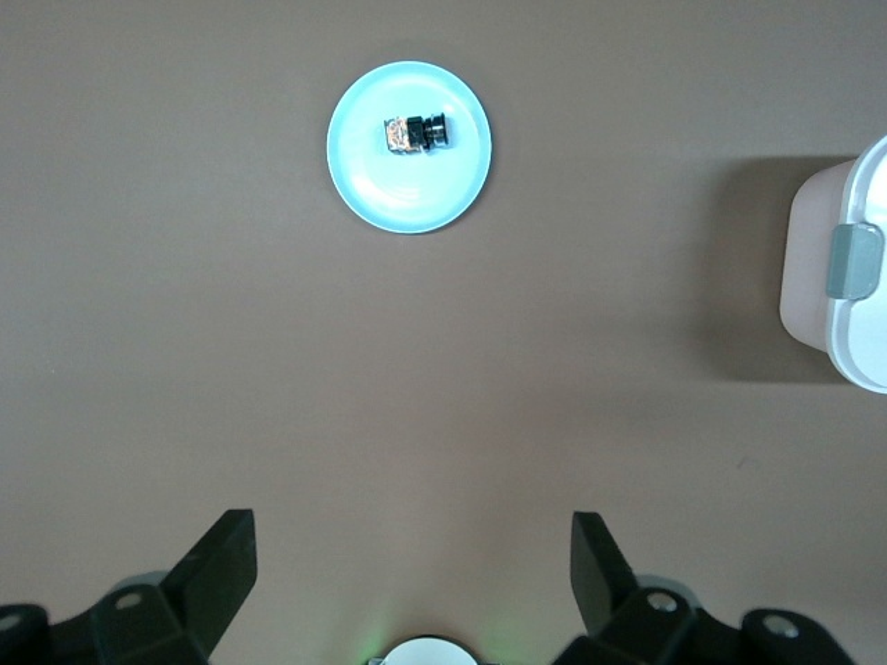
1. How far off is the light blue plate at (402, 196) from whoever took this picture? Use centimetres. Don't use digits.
Sixty-two centimetres
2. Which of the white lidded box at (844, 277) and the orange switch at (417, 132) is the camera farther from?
The orange switch
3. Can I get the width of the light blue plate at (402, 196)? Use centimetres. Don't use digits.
Nineteen centimetres
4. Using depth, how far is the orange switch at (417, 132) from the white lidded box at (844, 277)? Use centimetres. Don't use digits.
Forty-four centimetres
